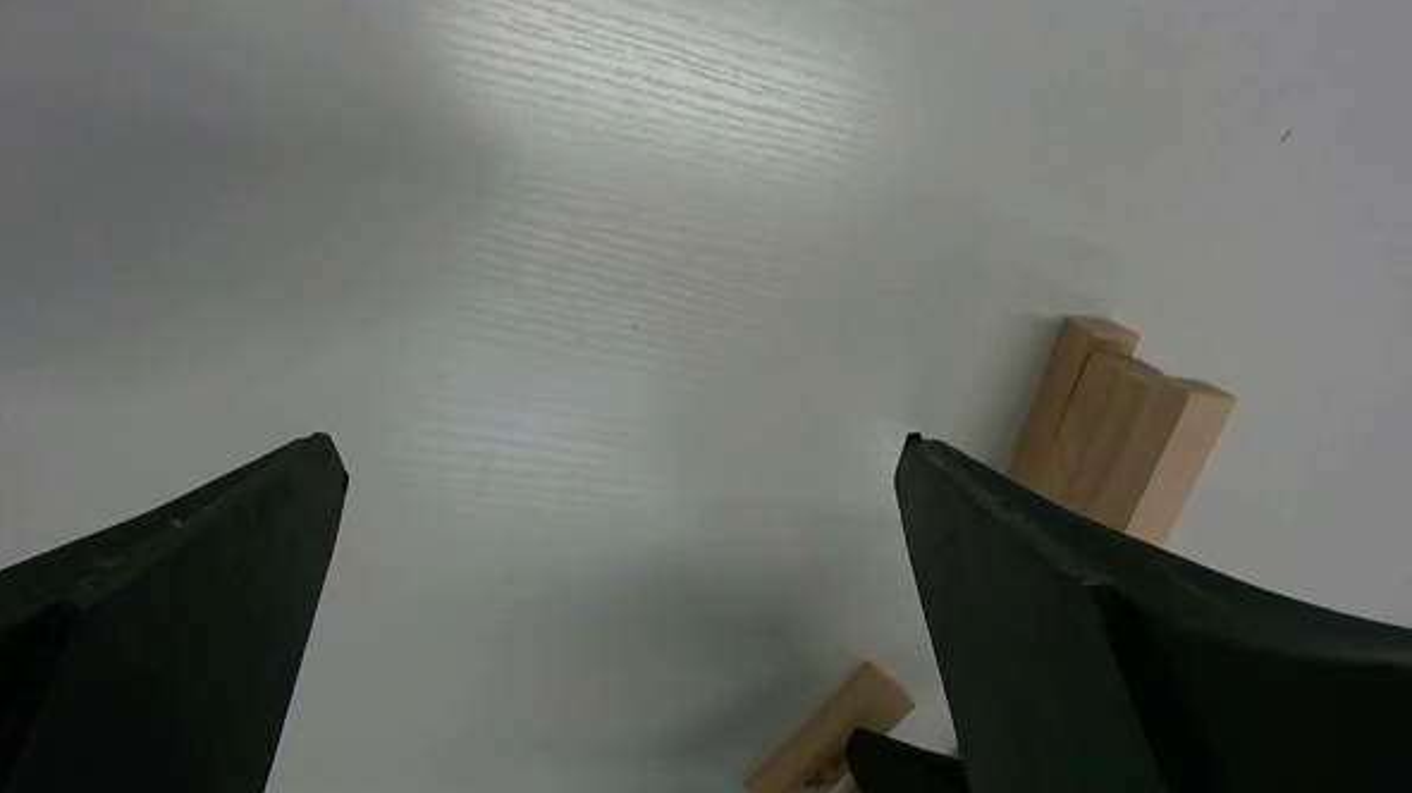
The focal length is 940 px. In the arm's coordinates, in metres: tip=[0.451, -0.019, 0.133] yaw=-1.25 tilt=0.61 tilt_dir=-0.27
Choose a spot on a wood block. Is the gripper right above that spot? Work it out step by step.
Wood block: at (799, 777)
Going straight down, the gripper lands at: (468, 259)
Gap right in the picture ≈ 0.117 m
Gap up in the picture ≈ -0.233 m
Picture right, in the arm's axes = (cos(yaw), sin(yaw)) = (cos(-1.25), sin(-1.25)) = (0.315, -0.949)
Picture up, in the arm's axes = (-sin(yaw), cos(yaw)) = (0.949, 0.315)
Move = gap right × picture right + gap up × picture up = 0.117 × (0.315, -0.949) + (-0.233) × (0.949, 0.315) = (-0.184, -0.184) m
Goal = tip + move = (0.451, -0.019) + (-0.184, -0.184) = (0.267, -0.203) m
Distance to move = √((-0.184)² + (-0.184)²) = 0.260 m
Lined up (within 0.02 m)? 0.260 ≥ 0.02, so no
